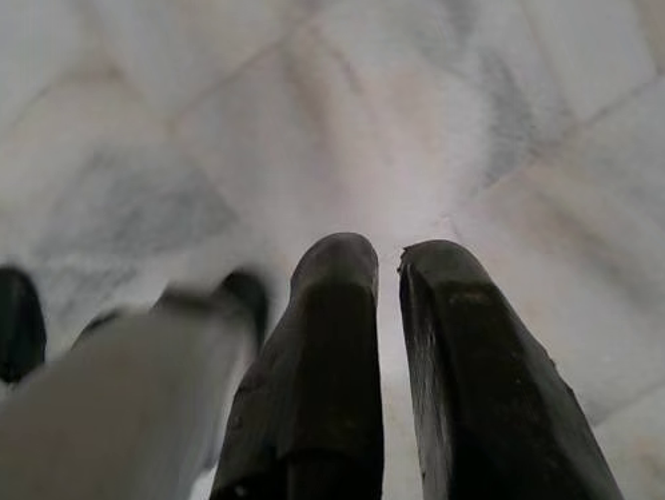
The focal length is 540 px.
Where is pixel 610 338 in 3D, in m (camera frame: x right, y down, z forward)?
(0.340, 0.108, 0.646)

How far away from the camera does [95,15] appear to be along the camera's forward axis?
22.97 inches

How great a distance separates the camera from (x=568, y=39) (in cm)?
60.7

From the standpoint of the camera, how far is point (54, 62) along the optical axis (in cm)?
58.8

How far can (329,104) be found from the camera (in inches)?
23.94

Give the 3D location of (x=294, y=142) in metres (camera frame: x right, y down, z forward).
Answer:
(-0.044, -0.124, 0.612)

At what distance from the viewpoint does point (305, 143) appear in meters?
0.61

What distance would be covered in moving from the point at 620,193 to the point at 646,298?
0.13 m

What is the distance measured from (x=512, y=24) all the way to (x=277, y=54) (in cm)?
27.4

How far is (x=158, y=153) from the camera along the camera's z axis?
1.988 ft

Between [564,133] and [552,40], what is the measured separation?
0.355ft

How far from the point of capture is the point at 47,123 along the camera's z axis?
0.60 meters

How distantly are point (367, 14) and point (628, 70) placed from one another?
0.32 metres

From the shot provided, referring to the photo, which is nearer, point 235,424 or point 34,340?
point 235,424

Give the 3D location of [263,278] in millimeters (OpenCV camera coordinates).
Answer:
(-80, 33, 631)

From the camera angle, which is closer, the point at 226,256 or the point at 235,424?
the point at 235,424

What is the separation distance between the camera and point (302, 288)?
7.7cm

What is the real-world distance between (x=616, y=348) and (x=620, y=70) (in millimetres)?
334

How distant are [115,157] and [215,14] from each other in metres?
0.20

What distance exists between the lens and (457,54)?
0.60 meters
